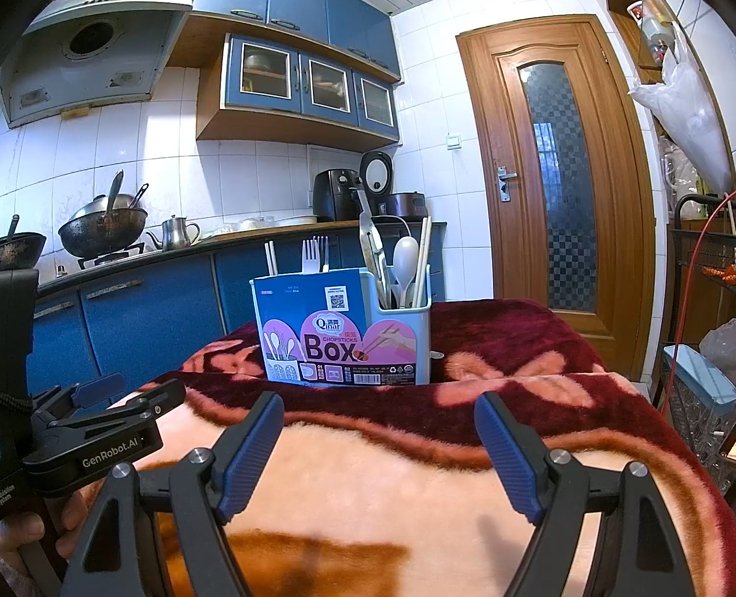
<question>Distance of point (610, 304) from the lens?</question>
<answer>42.9in.</answer>
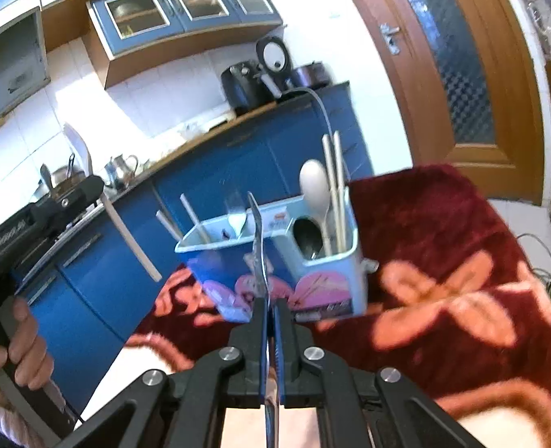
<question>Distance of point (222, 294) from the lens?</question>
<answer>10.5in.</answer>
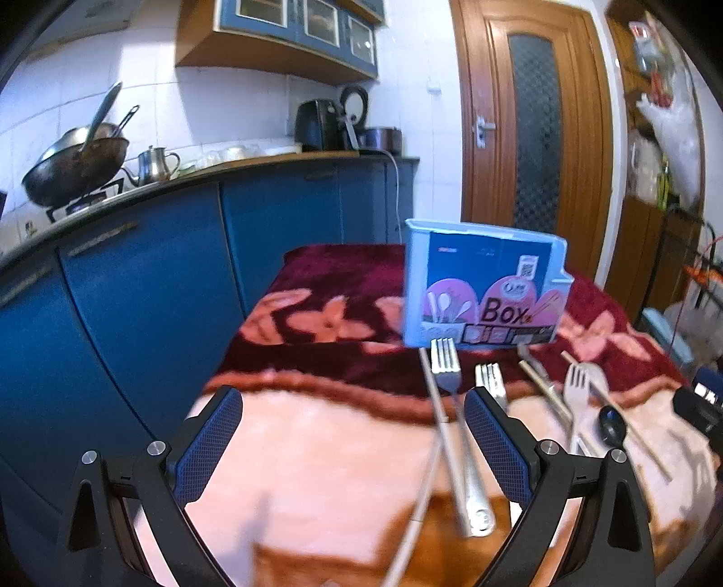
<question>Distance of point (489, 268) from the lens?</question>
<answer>8.7in.</answer>
